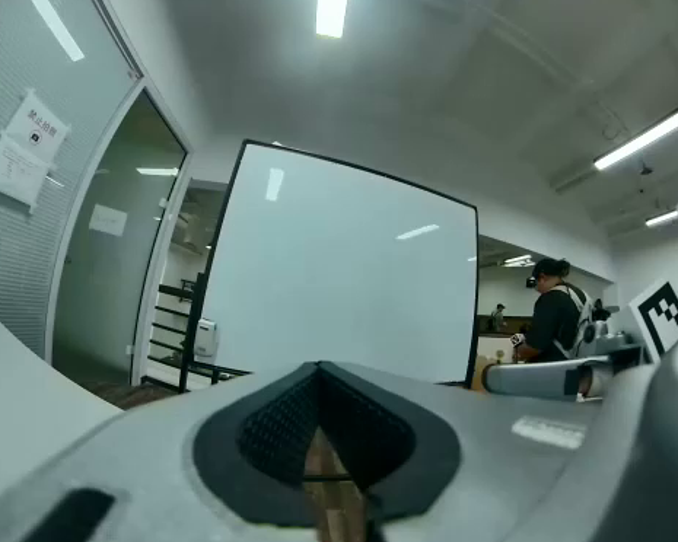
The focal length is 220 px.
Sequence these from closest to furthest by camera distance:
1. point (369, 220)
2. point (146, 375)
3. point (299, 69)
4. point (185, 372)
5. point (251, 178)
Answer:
point (185, 372), point (251, 178), point (369, 220), point (146, 375), point (299, 69)

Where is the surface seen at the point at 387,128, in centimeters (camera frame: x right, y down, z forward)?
(62.7, -171.7, 238.8)

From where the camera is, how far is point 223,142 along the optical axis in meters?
1.95

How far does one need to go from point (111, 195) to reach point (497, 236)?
3936 millimetres

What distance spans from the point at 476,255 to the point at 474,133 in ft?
8.62

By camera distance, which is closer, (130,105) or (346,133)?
(130,105)

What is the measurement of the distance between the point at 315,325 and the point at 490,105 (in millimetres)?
3320

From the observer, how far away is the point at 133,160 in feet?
3.58

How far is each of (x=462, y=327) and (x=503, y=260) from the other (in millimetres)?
4033

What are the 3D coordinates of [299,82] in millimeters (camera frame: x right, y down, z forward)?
(-380, -2121, 1955)

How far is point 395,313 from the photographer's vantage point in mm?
876

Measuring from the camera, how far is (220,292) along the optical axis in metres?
0.69

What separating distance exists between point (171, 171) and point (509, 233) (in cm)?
402.7

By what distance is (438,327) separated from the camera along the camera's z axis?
3.057 ft

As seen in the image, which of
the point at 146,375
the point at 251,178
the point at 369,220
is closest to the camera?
the point at 251,178

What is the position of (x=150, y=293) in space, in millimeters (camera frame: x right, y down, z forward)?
(-1689, 230, 1570)

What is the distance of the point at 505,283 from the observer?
394.8 centimetres

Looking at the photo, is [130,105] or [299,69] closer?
[130,105]

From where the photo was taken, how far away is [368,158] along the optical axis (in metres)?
2.33

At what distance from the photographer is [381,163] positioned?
7.743 ft

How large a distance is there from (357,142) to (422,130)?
0.95 metres

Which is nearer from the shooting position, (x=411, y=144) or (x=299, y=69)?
(x=299, y=69)

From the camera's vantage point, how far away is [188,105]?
1.43 metres
